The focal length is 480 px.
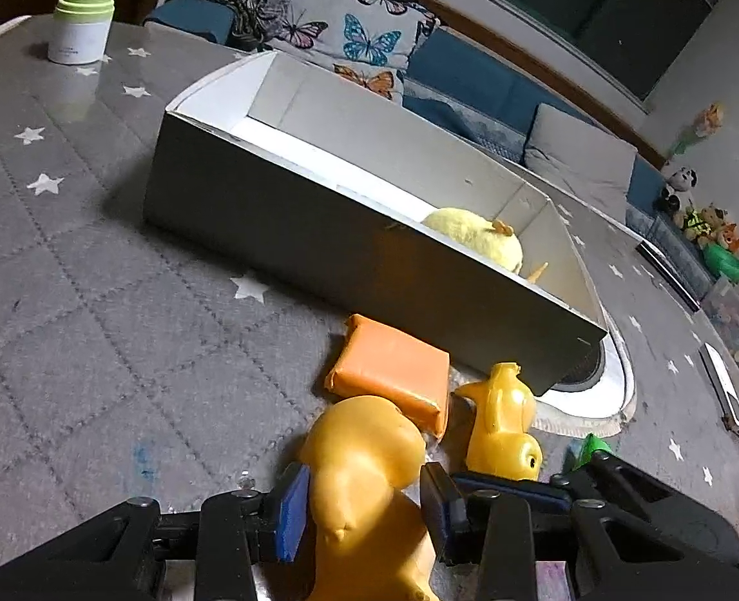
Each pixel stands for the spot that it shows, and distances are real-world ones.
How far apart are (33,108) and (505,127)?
2.012 m

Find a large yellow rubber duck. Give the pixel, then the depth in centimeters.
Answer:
(364,486), 13.4 centimeters

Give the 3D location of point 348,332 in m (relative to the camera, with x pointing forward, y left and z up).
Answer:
(0.240, 0.011, -0.016)

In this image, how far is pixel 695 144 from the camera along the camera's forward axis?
2.264 m

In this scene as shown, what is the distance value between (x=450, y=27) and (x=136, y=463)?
2.193 metres

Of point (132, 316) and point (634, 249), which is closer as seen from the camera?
point (132, 316)

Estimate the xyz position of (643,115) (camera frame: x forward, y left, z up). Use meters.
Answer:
(2.641, -1.796, 1.284)

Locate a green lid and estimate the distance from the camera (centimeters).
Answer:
[86,0], 32.0 centimeters

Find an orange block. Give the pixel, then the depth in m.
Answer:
(390,373), 0.222 m

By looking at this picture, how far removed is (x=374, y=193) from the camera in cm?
38.8

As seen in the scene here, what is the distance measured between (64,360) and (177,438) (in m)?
0.061

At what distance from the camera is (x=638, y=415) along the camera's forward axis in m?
0.357

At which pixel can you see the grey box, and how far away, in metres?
(299, 215), 0.235 metres

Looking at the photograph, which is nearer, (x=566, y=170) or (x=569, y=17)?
(x=566, y=170)

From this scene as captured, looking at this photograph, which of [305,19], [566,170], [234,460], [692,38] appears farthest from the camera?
[692,38]

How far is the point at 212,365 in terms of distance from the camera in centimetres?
20.7

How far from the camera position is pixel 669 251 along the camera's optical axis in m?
2.104

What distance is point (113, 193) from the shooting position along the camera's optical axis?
25.7 centimetres

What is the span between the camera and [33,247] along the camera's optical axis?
0.202 m

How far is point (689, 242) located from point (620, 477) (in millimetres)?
2519

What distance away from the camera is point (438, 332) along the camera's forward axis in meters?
0.275

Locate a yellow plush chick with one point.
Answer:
[477,235]

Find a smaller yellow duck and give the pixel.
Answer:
(502, 422)
